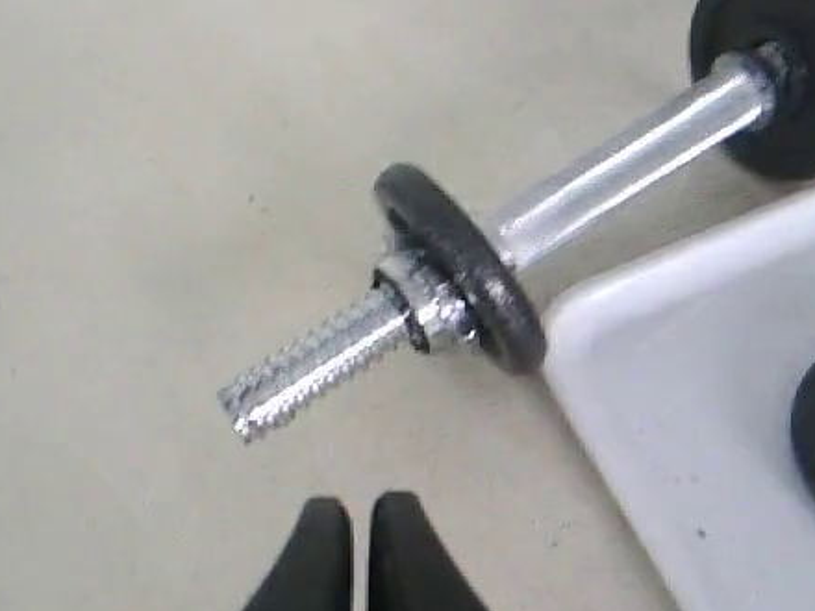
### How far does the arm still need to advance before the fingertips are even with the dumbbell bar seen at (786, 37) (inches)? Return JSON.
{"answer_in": 10.4}

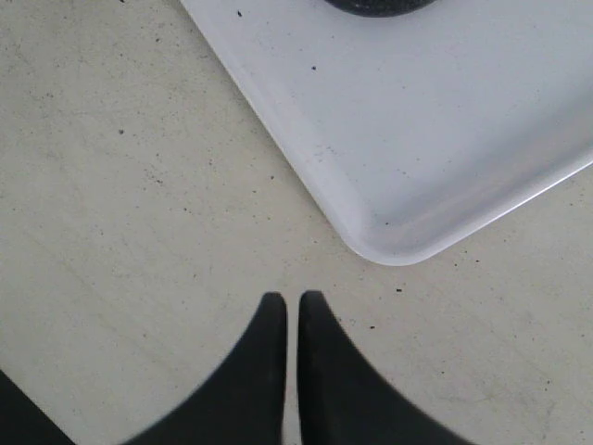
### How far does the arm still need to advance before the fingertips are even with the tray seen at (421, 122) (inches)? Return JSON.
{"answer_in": 4.9}

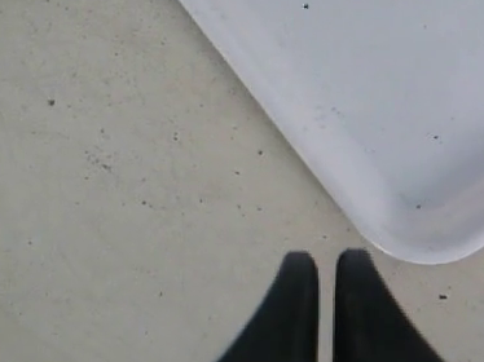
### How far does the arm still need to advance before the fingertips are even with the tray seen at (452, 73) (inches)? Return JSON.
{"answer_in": 5.0}

